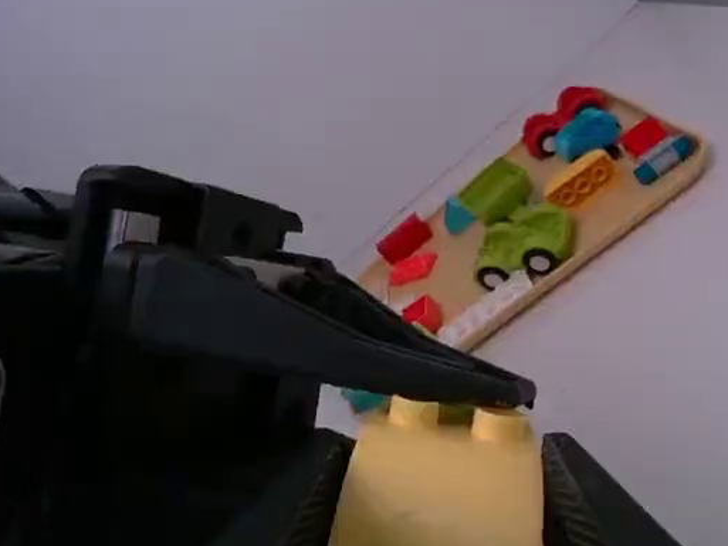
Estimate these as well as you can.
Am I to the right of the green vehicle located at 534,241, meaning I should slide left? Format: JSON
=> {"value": false}
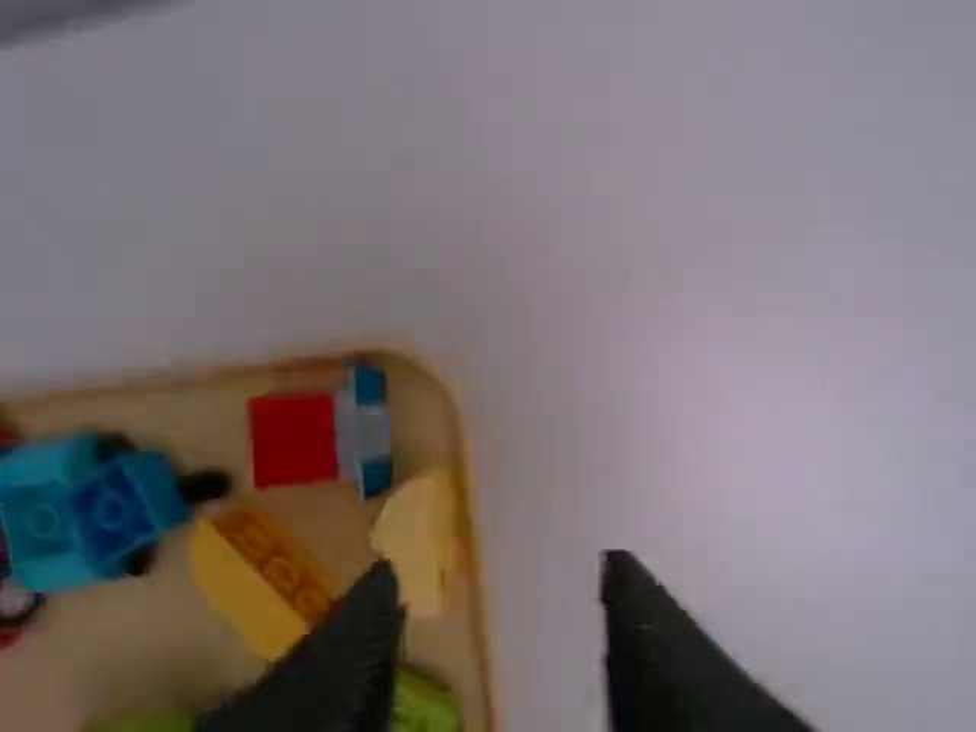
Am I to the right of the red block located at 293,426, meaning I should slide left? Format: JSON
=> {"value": true}
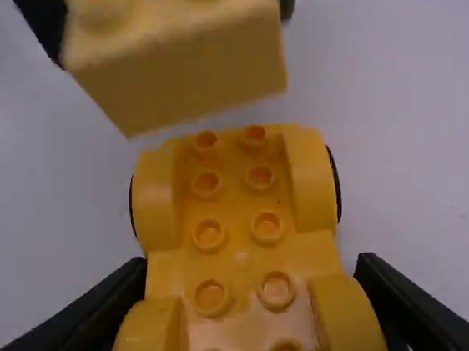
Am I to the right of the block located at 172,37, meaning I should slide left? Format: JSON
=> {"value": true}
